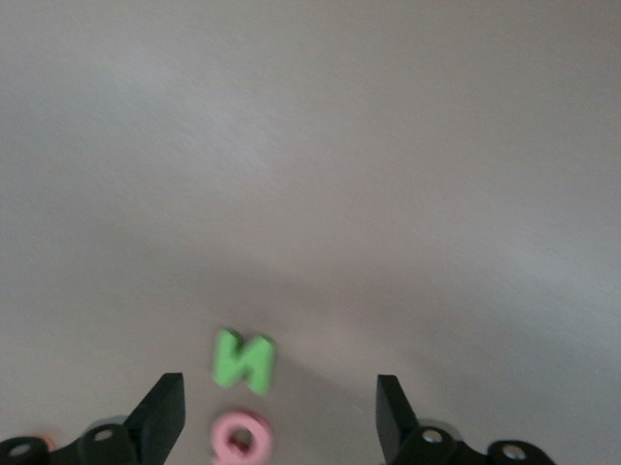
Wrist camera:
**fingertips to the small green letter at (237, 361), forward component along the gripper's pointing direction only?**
0.062 meters.

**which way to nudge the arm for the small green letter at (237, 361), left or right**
Left.

